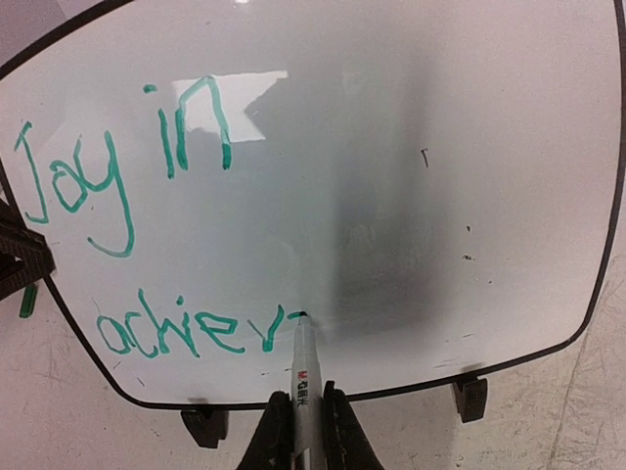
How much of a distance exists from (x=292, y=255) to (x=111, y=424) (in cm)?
21.0

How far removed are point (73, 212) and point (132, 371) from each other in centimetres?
10.2

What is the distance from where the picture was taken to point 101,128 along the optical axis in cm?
11.1

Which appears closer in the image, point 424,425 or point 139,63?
point 139,63

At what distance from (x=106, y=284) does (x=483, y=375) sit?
0.211 m

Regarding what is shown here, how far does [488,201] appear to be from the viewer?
0.403 ft

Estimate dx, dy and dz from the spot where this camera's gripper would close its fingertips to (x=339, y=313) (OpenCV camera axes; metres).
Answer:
(0.013, -0.017, 0.054)

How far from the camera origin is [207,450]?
0.186 meters

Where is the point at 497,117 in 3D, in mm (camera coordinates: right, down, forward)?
(73, -46, 107)

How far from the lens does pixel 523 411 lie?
16.2 centimetres

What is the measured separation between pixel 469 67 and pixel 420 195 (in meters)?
0.053

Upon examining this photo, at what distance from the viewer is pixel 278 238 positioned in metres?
0.132

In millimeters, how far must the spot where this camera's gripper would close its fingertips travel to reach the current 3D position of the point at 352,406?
113

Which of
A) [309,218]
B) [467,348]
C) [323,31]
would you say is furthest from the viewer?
[467,348]

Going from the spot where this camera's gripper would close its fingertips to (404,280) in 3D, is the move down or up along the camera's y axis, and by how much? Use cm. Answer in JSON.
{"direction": "up", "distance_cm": 3.3}

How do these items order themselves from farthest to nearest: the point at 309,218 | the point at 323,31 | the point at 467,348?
the point at 467,348
the point at 309,218
the point at 323,31

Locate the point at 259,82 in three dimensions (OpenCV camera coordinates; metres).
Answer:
(-0.015, -0.052, 0.105)

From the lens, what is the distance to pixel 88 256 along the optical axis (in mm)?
137

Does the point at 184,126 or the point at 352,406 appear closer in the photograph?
the point at 184,126

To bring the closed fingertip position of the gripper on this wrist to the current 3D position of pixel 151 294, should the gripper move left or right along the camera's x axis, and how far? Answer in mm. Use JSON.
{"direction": "left", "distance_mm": 75}

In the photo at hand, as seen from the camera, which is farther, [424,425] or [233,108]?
[424,425]

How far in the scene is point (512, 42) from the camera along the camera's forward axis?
94 mm

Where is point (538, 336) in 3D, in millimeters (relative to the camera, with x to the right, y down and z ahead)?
(133, 56, 155)

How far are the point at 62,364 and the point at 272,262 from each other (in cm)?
25.4

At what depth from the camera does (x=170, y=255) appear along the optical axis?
0.447 ft

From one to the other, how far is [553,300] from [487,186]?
8.4cm

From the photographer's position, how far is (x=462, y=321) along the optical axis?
150 millimetres
